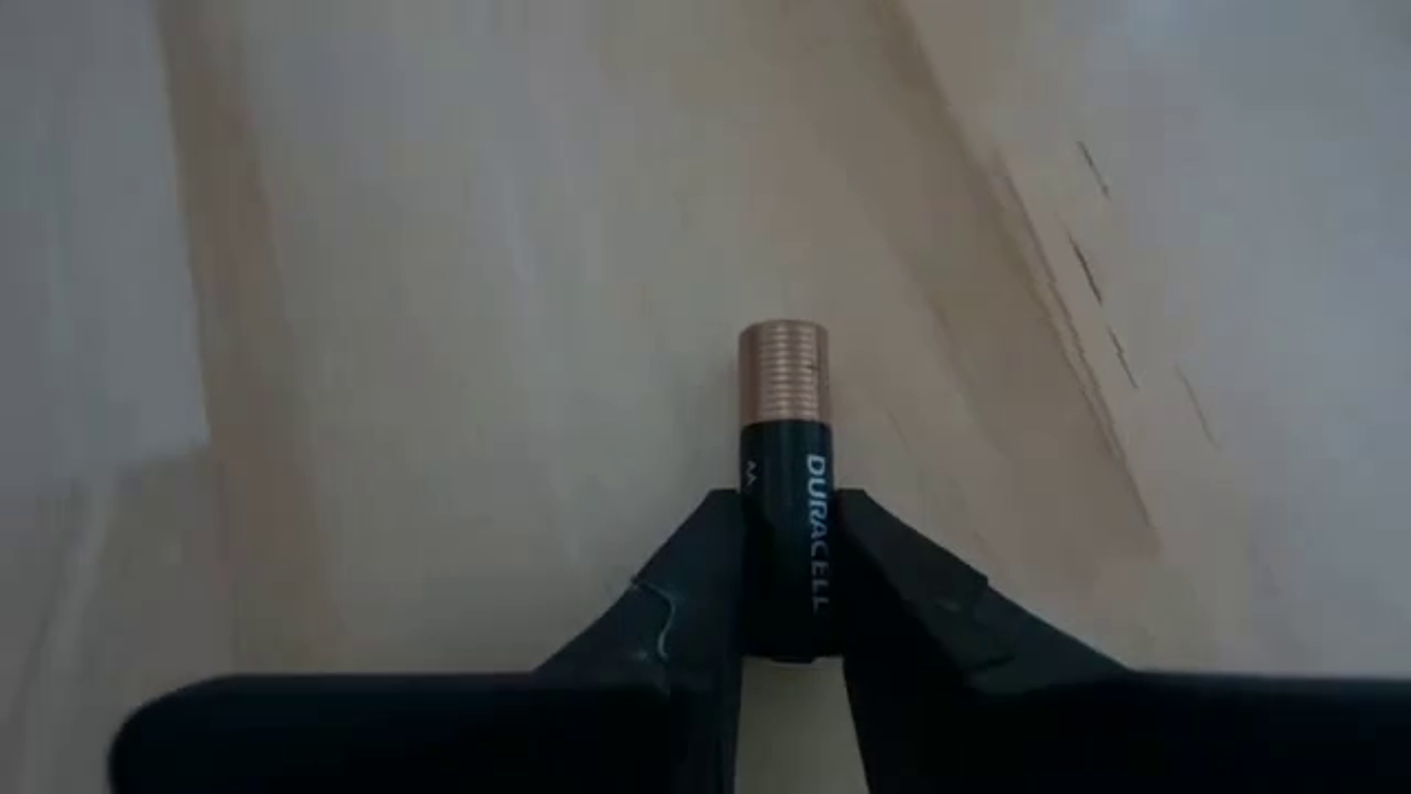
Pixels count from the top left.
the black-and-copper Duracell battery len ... 5 centimetres
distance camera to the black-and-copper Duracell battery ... 10 centimetres
